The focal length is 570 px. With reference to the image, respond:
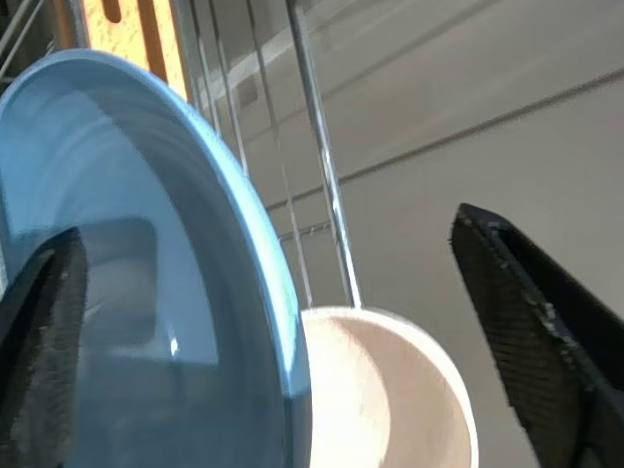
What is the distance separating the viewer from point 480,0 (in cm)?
34.2

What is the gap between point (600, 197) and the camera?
1.024 ft

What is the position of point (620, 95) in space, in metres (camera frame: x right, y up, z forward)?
(0.146, 0.066, 0.300)

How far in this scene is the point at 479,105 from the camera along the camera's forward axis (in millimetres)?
355

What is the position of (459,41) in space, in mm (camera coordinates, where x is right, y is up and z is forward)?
(85, 113, 358)

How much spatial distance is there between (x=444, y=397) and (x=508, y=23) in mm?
209

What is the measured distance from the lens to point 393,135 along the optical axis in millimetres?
403

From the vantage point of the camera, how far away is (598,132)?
1.014 ft

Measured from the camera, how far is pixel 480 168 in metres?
0.360

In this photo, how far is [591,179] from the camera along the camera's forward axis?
12.36 inches

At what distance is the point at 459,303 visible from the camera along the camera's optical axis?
15.08 inches

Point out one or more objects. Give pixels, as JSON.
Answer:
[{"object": "blue plate", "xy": [133, 337]}]
